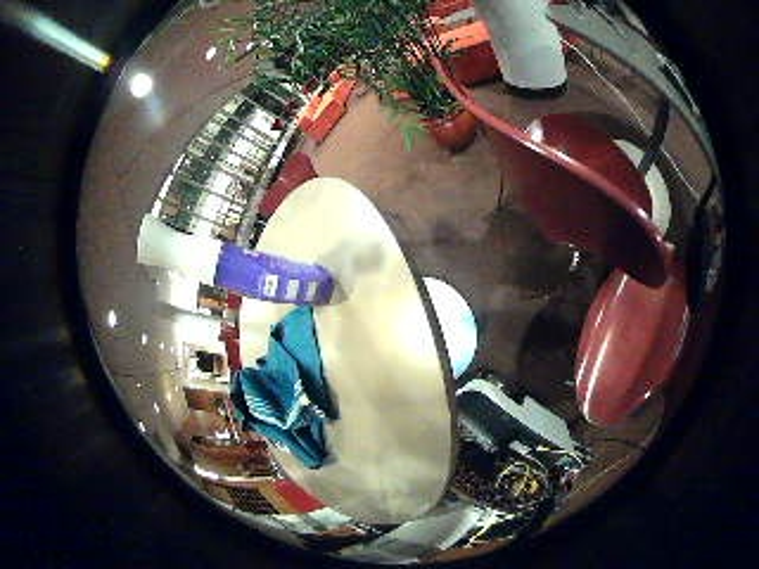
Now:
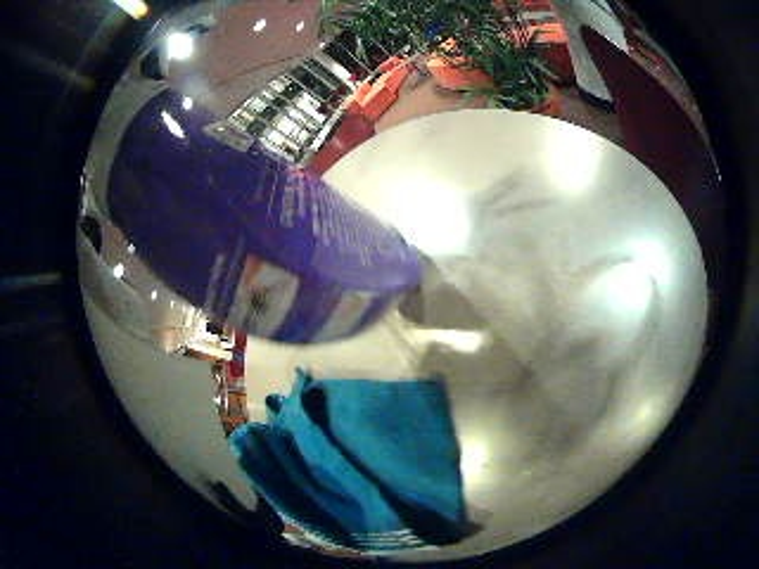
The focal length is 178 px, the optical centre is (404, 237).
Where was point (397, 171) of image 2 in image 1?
[303, 215]
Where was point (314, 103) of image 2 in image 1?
[268, 119]
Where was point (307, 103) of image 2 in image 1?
[260, 120]
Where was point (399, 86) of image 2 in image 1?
[347, 98]
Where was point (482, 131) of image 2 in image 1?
[329, 195]
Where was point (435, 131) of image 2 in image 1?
[317, 191]
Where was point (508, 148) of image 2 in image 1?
[332, 206]
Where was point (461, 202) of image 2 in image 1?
[316, 233]
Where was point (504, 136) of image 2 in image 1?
[333, 198]
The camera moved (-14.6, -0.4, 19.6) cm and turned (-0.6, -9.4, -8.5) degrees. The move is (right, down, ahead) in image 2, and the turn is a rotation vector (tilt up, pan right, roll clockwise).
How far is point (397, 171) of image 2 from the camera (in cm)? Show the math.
Match in image 1: (303, 215)
Lens distortion: too large to triangulate
Depth by eye ≈ 19.8 cm
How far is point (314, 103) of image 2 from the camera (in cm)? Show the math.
Match in image 1: (268, 119)
Lens distortion: too large to triangulate
Depth by eye ≈ 413.8 cm
